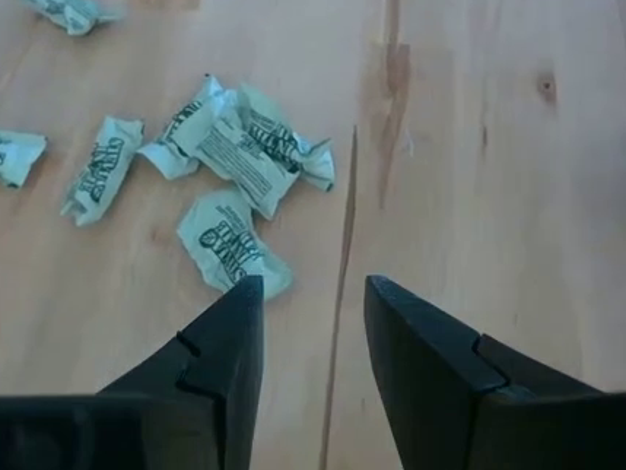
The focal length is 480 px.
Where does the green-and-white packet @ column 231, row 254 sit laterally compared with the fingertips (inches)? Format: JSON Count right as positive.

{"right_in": -1.1}

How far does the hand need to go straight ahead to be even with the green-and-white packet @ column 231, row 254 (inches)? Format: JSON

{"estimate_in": 2.9}

